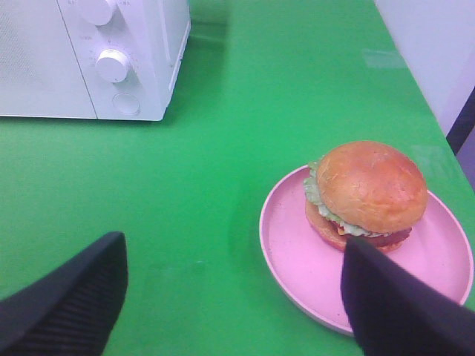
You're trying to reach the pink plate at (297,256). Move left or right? right
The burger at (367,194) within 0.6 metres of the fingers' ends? yes
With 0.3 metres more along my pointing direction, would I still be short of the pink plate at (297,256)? no
